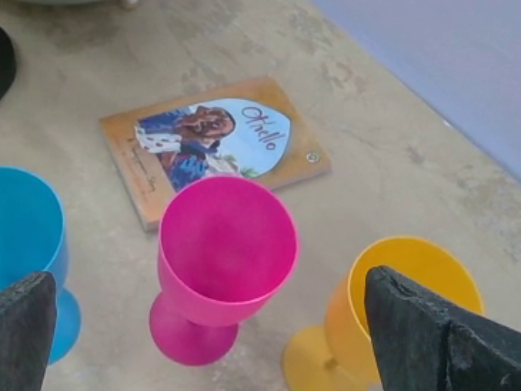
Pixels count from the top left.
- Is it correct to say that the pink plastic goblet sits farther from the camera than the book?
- no
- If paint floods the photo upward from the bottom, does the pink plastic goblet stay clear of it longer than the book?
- no
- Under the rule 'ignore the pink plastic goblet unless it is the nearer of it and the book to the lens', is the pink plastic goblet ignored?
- no
